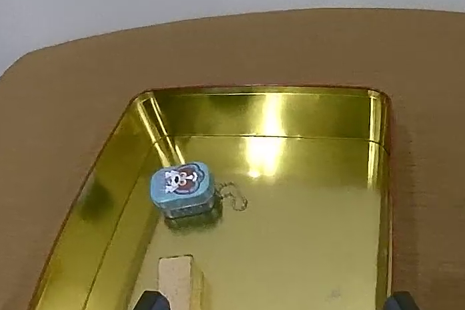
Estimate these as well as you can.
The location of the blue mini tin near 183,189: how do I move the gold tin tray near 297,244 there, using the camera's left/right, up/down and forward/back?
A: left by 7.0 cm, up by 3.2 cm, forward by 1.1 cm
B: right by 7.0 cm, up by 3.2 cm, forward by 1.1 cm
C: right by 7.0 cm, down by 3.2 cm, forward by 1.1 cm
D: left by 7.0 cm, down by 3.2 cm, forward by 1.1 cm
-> A
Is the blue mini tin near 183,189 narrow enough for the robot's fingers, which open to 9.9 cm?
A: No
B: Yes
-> B
